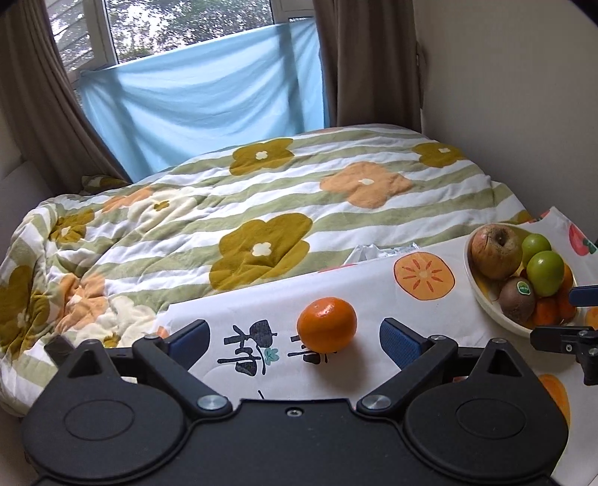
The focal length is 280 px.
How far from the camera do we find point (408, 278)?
1.130 feet

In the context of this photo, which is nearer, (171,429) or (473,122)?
(171,429)

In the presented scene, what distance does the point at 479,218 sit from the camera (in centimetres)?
67.0

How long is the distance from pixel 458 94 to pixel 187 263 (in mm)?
1329

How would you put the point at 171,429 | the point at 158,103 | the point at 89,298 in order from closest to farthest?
the point at 171,429 → the point at 89,298 → the point at 158,103

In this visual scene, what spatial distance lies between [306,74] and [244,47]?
14.83 inches

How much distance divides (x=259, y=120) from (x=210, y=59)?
1.501 feet

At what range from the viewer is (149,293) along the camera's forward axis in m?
0.663

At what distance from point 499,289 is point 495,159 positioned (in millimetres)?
962

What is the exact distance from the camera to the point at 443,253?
14.43 inches

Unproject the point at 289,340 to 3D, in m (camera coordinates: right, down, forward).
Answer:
(-0.005, 0.091, 0.306)

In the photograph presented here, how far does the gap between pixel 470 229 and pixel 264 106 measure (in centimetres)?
123.0

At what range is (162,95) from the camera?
117.1 cm

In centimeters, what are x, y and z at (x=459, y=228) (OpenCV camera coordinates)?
(43.9, -8.0, 64.7)

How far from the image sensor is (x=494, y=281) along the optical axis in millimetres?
306

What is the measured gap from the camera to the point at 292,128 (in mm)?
1488

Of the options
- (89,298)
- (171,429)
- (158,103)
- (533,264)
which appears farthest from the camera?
(158,103)

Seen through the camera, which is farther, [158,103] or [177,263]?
[158,103]

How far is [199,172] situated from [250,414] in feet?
3.876

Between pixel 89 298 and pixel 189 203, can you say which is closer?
pixel 89 298

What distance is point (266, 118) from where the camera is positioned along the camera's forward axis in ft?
4.624

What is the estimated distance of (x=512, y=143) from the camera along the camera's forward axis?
2.544ft

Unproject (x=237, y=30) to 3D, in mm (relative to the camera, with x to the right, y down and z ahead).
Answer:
(-295, -1191, 1070)
